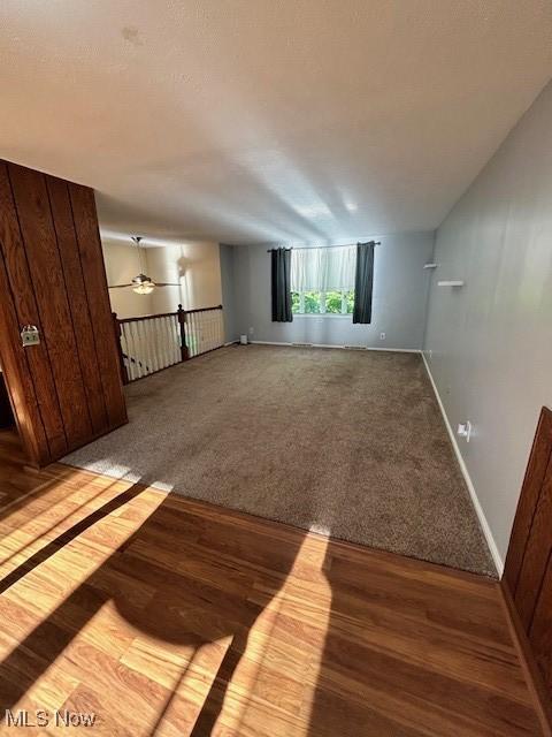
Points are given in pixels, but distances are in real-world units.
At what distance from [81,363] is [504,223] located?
10.6 ft

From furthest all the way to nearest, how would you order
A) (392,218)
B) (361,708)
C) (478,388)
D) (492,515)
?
(392,218)
(478,388)
(492,515)
(361,708)

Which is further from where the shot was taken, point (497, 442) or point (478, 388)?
point (478, 388)

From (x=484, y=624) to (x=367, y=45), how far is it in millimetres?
2300

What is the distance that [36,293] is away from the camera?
7.13ft

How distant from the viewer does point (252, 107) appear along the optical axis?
58.9 inches

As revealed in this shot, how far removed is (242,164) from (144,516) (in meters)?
2.49

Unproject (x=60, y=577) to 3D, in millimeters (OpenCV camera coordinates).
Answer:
(-1041, 1008, 1436)

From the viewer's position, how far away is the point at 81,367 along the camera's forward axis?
255 centimetres

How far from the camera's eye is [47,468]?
7.54ft

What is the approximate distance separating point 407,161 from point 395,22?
1394mm

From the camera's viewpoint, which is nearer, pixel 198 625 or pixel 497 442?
pixel 198 625

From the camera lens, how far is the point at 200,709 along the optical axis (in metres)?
0.98

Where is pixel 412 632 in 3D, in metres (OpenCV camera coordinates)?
(0.54, 1.05, 1.19)

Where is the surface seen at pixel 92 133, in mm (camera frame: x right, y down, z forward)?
(-1051, -1348, 1704)

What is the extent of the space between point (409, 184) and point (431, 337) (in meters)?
2.41

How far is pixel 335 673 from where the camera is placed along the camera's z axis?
3.51 feet

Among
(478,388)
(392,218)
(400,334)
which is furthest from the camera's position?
(400,334)

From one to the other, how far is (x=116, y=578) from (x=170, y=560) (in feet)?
0.81

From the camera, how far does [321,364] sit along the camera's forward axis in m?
5.14

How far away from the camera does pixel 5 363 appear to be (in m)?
2.11

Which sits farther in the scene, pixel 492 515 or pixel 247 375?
pixel 247 375

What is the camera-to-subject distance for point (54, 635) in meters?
1.20
